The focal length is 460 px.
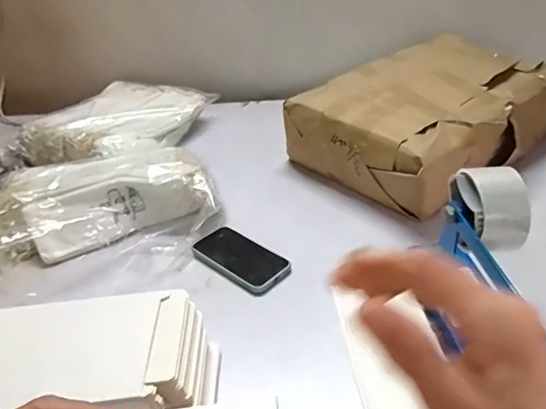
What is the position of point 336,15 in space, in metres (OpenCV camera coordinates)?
(0.197, -0.585, 1.395)

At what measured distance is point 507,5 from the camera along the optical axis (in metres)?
1.427

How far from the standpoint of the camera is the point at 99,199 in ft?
2.564

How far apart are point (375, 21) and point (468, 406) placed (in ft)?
4.826

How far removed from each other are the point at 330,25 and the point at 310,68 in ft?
0.466

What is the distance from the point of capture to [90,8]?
1.420 m

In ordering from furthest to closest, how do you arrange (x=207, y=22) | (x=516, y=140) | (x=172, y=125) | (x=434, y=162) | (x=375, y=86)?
(x=207, y=22)
(x=172, y=125)
(x=375, y=86)
(x=516, y=140)
(x=434, y=162)

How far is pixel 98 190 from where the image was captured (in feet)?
2.578

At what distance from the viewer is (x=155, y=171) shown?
76.7 cm

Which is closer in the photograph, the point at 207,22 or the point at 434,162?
the point at 434,162

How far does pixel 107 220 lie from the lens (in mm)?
723

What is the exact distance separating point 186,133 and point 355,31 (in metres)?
0.694

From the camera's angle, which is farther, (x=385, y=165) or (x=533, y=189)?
(x=533, y=189)

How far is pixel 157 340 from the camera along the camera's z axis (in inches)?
19.26

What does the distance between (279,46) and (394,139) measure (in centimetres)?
75.3

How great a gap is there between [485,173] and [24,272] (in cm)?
69.5

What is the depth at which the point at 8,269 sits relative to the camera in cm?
75.1

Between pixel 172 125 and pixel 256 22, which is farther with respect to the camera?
pixel 256 22

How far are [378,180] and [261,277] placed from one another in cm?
26.1

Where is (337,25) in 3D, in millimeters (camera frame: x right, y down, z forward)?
(203, -558, 1410)

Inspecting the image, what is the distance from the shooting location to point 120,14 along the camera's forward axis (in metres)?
1.369

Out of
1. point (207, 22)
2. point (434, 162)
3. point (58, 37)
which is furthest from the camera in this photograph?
point (58, 37)

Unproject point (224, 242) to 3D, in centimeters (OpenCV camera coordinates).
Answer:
(-7.9, 6.2, 75.1)
